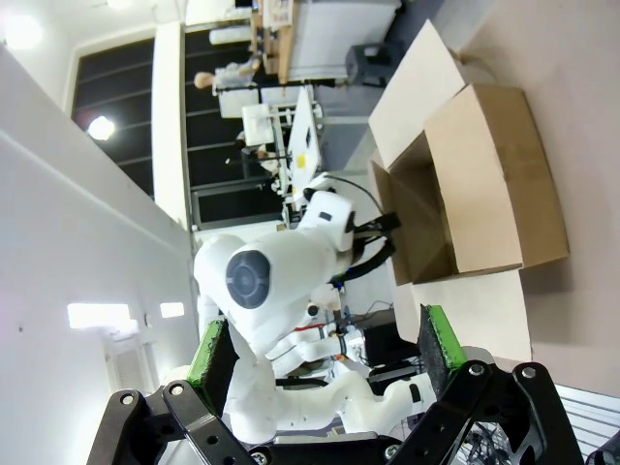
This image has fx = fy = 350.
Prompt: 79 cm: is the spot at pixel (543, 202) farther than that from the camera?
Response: no

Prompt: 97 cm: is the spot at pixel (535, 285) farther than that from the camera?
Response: no

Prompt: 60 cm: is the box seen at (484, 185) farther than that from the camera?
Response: no

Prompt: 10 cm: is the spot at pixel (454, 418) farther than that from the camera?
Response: no

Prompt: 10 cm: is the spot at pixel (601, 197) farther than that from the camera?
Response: yes

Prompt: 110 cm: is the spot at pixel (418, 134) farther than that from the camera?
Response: no

